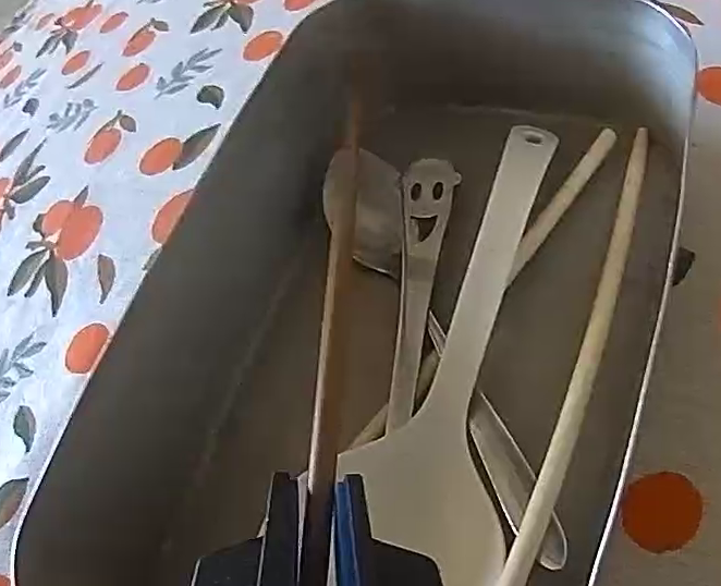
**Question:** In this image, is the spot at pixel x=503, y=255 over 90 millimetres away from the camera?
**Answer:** Yes.

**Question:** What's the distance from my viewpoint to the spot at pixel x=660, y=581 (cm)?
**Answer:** About 13.9 centimetres.

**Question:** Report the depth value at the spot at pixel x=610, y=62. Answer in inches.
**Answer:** I'd estimate 7.4 inches.

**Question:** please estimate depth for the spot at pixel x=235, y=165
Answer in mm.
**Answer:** 188 millimetres or so.

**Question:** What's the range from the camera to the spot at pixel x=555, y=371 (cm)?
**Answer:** Looks like 17.5 centimetres.

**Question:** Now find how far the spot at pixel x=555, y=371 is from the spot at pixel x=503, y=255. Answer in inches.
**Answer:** The distance is about 1.4 inches.

